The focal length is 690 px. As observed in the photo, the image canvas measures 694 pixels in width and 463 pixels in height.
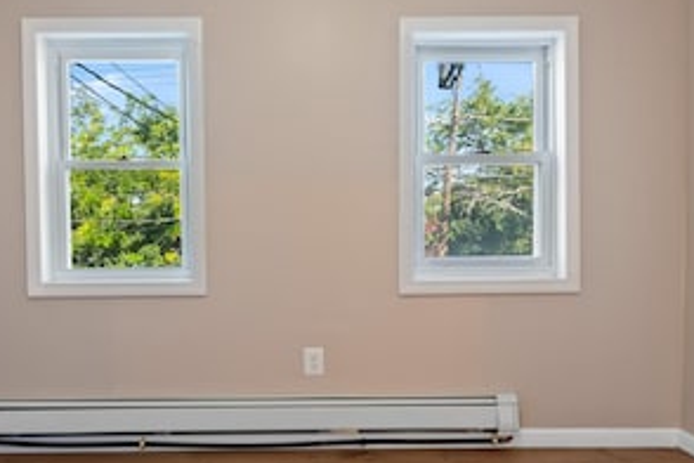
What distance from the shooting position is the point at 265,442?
3172mm

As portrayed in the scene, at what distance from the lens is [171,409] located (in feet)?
10.3

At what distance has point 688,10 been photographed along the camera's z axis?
10.9ft

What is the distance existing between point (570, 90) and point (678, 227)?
832 millimetres

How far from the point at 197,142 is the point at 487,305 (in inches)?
61.8

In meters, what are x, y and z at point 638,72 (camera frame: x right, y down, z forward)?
(1.36, -0.75, 3.35)

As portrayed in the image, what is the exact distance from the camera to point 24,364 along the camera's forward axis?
3.17 meters

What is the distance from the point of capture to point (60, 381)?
318cm

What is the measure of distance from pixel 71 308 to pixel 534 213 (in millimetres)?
2287

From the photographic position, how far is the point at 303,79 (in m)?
3.24

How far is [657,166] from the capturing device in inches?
132

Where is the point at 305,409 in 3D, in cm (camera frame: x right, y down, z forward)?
(-20, 83, 317)

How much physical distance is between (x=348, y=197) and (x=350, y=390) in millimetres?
915

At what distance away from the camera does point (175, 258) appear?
131 inches

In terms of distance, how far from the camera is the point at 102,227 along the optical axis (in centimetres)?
332

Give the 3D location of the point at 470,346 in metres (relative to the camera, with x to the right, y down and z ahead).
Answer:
(0.58, 0.55, 3.30)

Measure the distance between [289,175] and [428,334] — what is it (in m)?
1.00

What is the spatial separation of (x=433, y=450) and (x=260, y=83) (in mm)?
1888
